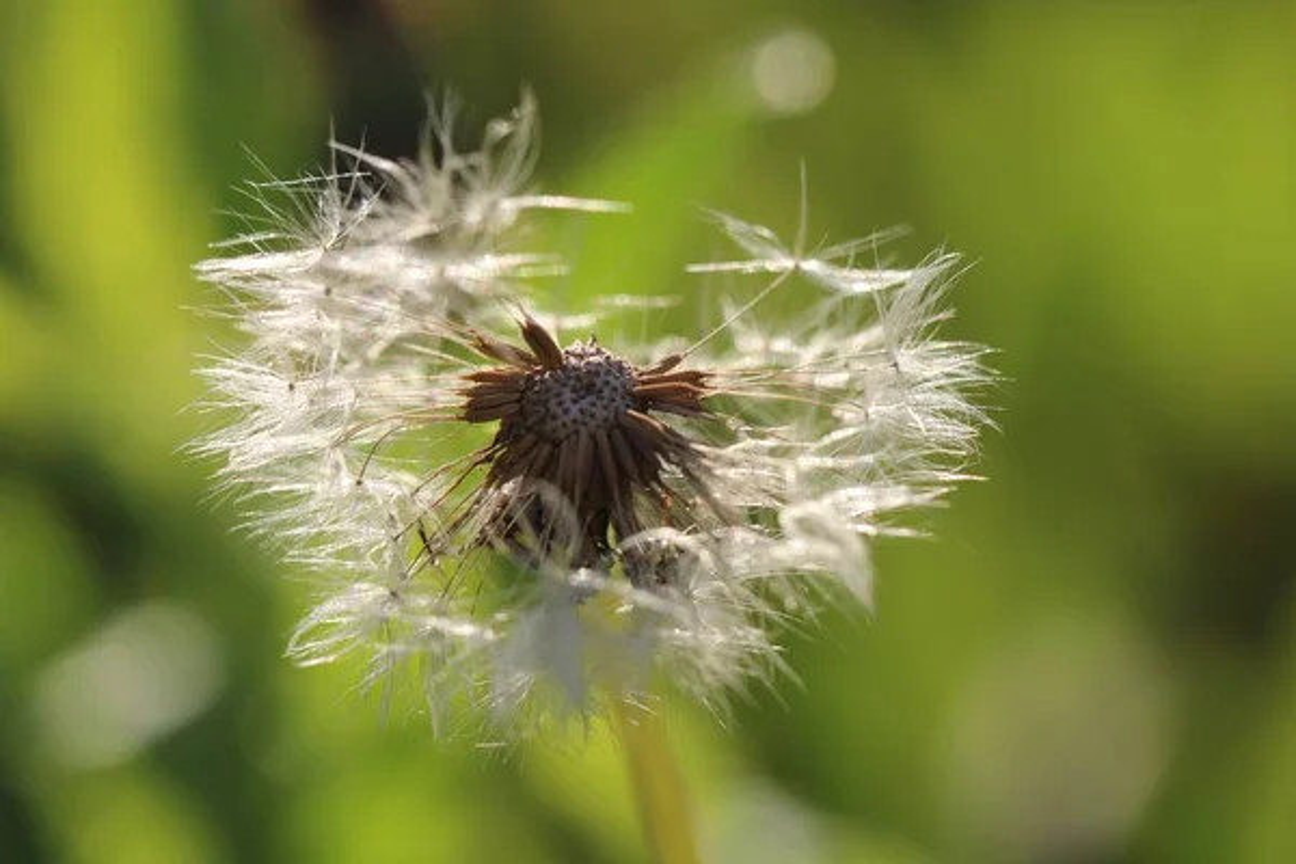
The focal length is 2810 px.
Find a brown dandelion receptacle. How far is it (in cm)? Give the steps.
Position in the image: (584, 443)
Edges: (465, 376), (709, 502)
Apparent size = sqrt((709 - 465)**2 + (502 - 376)**2) = 275 px
Physical size ~ 1.3 cm
Distance = focal length * physical size / apparent size = 2810 * 1.3 / 275 = 13.3 cm
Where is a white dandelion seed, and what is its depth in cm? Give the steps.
Position in the image: (562, 443)
Edges: (212, 392), (964, 476)
Apparent size = sqrt((964 - 212)**2 + (476 - 392)**2) = 757 px
Physical size ~ 3.8 cm
Distance = focal length * physical size / apparent size = 2810 * 3.8 / 757 = 14.1 cm
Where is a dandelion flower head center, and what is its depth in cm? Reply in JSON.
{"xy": [577, 394], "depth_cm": 13.5}
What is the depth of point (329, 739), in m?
0.176
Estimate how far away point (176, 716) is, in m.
0.179
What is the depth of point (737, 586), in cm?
13.2
